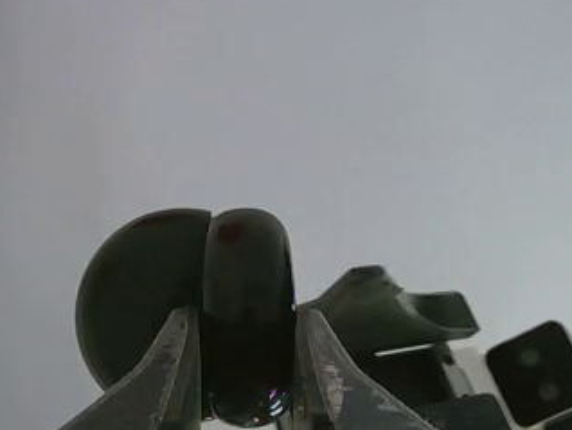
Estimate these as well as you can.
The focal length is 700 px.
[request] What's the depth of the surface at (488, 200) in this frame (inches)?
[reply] 36.5
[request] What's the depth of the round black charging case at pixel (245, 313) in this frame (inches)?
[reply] 5.3
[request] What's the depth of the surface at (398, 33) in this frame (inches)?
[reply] 34.1
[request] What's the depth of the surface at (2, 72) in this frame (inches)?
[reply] 29.4
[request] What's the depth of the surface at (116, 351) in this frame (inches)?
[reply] 6.0
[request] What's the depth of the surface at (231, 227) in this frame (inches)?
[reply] 5.7
